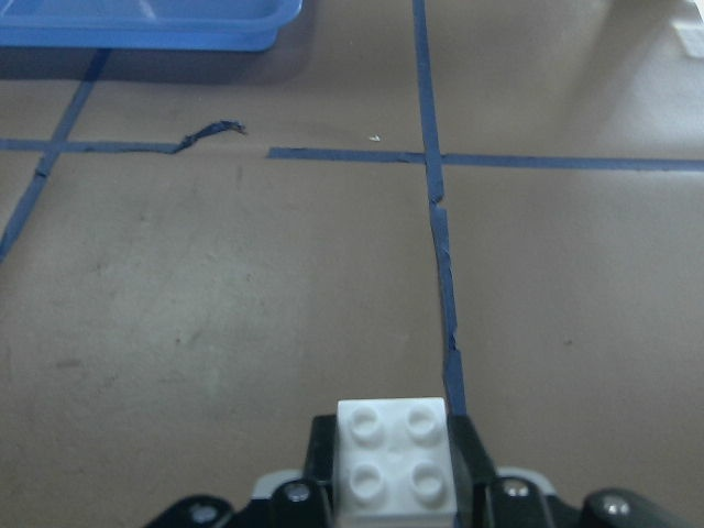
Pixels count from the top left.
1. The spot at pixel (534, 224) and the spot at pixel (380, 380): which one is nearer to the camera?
The spot at pixel (380, 380)
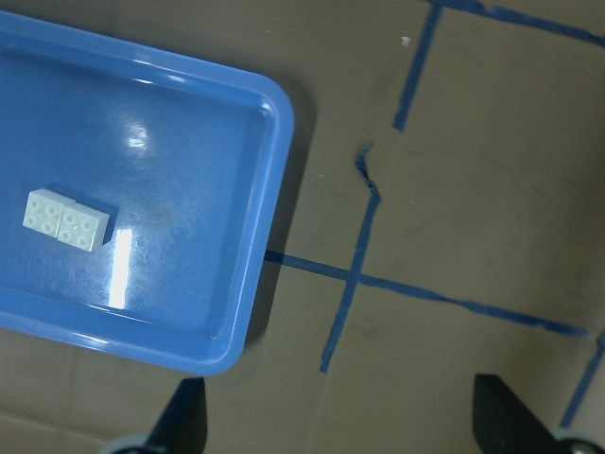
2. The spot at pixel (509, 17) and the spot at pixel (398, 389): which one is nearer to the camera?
The spot at pixel (509, 17)
